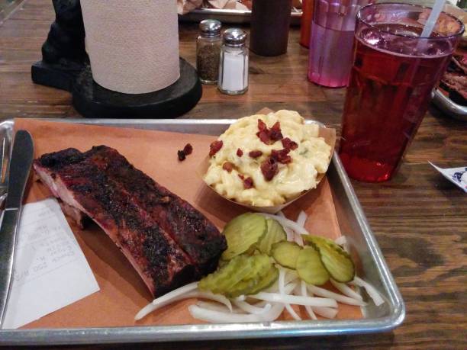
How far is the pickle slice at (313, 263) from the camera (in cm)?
31.5
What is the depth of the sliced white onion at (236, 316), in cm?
30.0
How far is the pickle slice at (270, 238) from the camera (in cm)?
34.5
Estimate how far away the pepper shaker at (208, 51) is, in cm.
57.4
